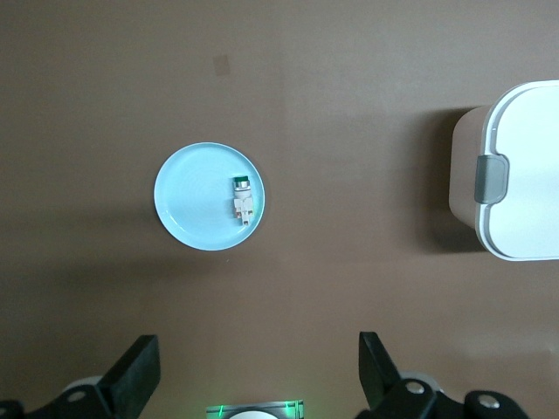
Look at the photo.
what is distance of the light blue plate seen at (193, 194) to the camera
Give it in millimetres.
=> 580 millimetres.
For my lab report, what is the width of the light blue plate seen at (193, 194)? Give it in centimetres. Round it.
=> 19 centimetres.
